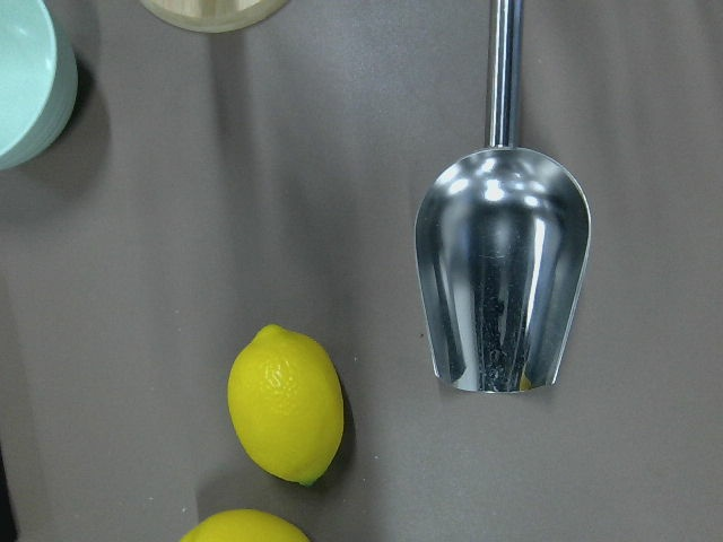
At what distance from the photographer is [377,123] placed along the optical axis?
0.34 meters

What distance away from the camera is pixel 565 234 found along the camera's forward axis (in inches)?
11.44

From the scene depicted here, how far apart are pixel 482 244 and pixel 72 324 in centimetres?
28.4

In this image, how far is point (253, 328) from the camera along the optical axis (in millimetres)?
350

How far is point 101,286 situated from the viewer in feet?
1.19

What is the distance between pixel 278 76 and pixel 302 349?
18.6 centimetres

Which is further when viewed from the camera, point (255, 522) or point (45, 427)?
point (45, 427)

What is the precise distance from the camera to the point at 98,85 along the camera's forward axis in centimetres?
36.8

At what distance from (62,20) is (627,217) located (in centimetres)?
41.0

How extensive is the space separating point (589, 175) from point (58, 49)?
33.9 cm

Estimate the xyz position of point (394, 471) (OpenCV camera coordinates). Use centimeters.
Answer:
(2.1, 13.0, 33.7)

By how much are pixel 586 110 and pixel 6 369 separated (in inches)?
17.00

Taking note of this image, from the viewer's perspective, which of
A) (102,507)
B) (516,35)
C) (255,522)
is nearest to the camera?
(516,35)

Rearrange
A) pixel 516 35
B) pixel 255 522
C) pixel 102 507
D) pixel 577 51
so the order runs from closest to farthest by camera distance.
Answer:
pixel 516 35, pixel 255 522, pixel 577 51, pixel 102 507

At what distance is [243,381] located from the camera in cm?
29.0

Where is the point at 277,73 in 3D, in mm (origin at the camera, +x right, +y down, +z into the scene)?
(-58, -132, 354)

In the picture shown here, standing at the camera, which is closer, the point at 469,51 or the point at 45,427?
the point at 469,51

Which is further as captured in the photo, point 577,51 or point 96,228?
point 96,228

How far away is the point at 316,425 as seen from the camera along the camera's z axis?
0.29 meters

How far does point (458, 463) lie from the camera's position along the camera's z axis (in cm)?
33.2

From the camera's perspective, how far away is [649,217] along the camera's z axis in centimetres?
32.3

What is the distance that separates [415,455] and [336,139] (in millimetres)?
213

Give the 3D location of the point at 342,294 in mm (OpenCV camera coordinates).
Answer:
(-13, 16, 344)
